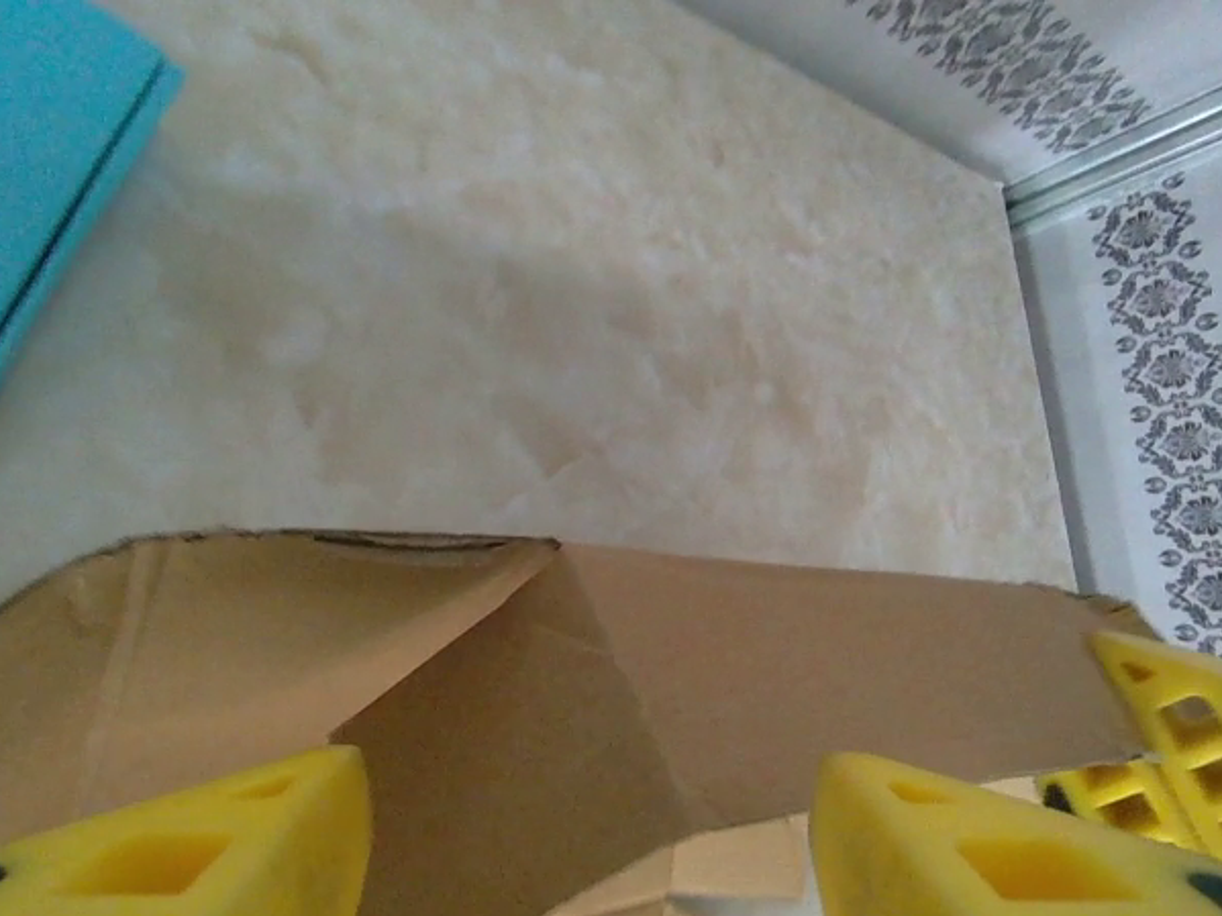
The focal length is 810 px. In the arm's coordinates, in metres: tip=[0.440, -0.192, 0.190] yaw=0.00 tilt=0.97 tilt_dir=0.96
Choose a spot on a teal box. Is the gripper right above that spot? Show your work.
Teal box: pixel (56, 92)
Spot straight below the gripper: (187, 753)
Error right in the image ≈ -0.063 m
Error up in the image ≈ 0.161 m
Image right, in the arm's axes = (cos(yaw), sin(yaw)) = (cos(0.00), sin(0.00)) = (1.000, 0.000)
Image up, in the arm's axes = (-sin(yaw), cos(yaw)) = (0.000, 1.000)
Move = error right × image right + error up × image up = -0.063 × (1.000, 0.000) + 0.161 × (0.000, 1.000) = (-0.063, 0.161) m
Goal = tip + move = (0.440, -0.192) + (-0.063, 0.161) = (0.377, -0.031) m
Distance to move = √((-0.063)² + 0.161²) = 0.173 m
Lined up (within 0.02 m)? 0.173 ≥ 0.02, so no
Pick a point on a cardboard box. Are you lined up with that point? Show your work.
Cardboard box: pixel (141, 692)
Spot straight below the gripper: (187, 753)
Error right in the image ≈ -0.013 m
Error up in the image ≈ 0.016 m
Image right, in the arm's axes = (cos(yaw), sin(yaw)) = (cos(0.00), sin(0.00)) = (1.000, 0.000)
Image up, in the arm's axes = (-sin(yaw), cos(yaw)) = (0.000, 1.000)
Move = error right × image right + error up × image up = -0.013 × (1.000, 0.000) + 0.016 × (0.000, 1.000) = (-0.013, 0.016) m
Goal = tip + move = (0.440, -0.192) + (-0.013, 0.016) = (0.427, -0.176) m
Distance to move = √((-0.013)² + 0.016²) = 0.021 m
Lined up (within 0.02 m)? 0.021 ≥ 0.02, so no
